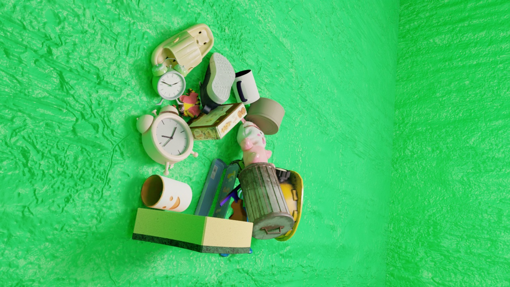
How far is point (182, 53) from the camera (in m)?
0.995
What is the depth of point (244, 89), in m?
1.178
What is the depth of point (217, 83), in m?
1.065
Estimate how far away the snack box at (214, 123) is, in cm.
105.0
